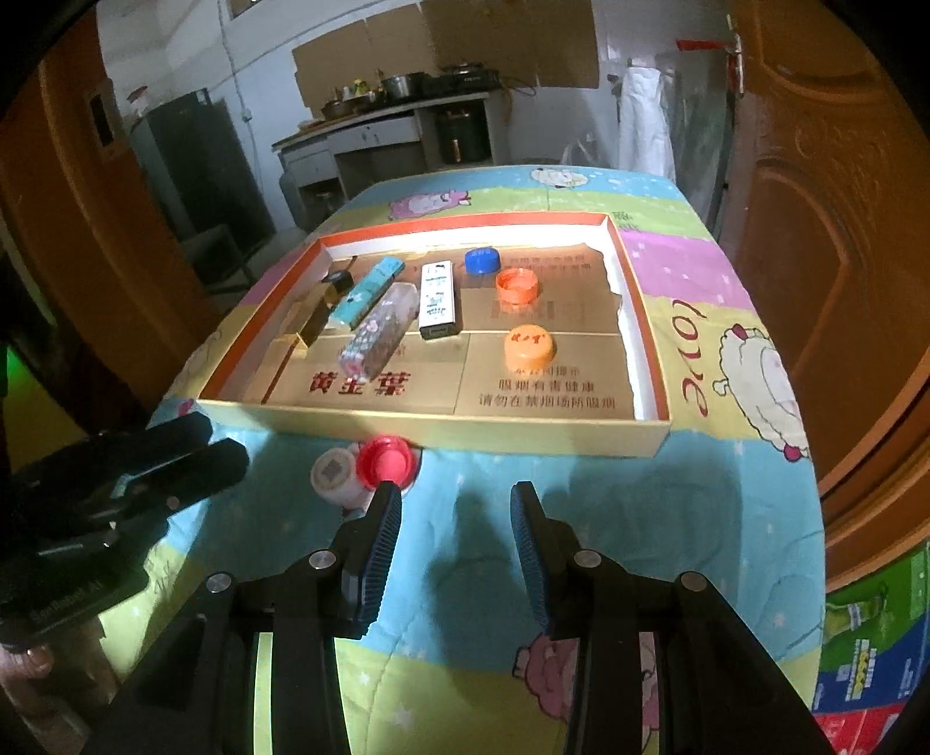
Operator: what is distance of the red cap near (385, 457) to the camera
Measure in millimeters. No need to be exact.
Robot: 191
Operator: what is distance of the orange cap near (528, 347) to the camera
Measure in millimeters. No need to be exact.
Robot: 209
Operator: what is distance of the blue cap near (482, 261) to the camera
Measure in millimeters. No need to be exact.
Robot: 281
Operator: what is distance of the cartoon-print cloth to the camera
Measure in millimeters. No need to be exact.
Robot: 120
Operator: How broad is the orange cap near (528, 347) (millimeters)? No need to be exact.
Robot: 30
